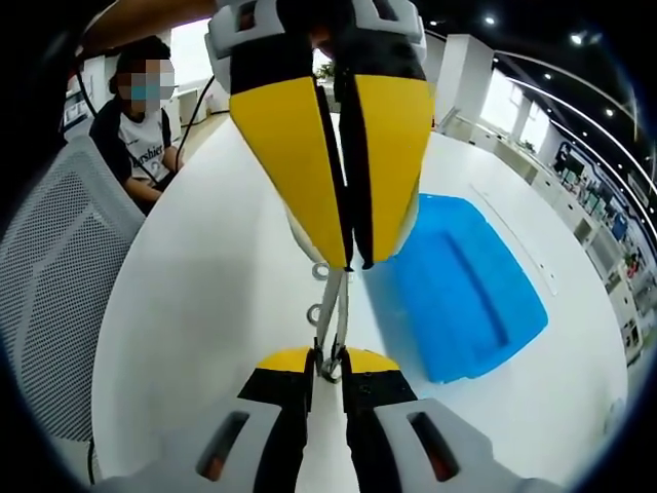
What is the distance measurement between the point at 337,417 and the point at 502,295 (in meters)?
0.19

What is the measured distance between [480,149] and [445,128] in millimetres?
1583

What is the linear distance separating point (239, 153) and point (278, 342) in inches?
13.33

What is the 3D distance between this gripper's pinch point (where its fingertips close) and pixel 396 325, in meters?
0.06

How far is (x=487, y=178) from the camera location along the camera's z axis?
1.490 ft

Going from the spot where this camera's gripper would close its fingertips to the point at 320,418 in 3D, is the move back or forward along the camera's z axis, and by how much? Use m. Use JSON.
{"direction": "back", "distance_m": 0.018}

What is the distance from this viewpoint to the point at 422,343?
0.14 m

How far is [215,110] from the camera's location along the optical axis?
3.35m

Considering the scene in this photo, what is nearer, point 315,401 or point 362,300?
point 315,401

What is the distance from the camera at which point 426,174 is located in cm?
37.0

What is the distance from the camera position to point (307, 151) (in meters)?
0.04

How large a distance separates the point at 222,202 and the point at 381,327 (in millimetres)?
222

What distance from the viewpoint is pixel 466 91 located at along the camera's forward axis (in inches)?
100.54

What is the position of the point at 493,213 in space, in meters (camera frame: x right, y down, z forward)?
(0.306, -0.073, 0.320)

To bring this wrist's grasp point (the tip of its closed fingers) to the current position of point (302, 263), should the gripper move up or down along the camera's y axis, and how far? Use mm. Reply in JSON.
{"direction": "up", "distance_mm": 52}

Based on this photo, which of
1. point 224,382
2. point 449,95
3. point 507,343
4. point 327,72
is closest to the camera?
point 224,382

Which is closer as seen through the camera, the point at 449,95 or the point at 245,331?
the point at 245,331

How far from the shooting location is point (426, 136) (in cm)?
4.2

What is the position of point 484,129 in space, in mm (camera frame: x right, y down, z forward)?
(2167, -1722, 2134)

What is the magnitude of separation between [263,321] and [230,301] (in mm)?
33

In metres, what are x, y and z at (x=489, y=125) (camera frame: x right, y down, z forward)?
(3.309, -2.631, 3.048)

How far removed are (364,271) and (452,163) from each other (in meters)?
0.45

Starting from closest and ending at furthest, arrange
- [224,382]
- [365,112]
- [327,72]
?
[365,112]
[224,382]
[327,72]

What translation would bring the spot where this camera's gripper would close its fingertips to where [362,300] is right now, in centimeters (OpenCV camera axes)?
(2.2, -2.2, 4.7)

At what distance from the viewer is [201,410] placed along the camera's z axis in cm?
9.5

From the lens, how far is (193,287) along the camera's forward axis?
15.7cm

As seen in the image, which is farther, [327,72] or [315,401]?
[327,72]
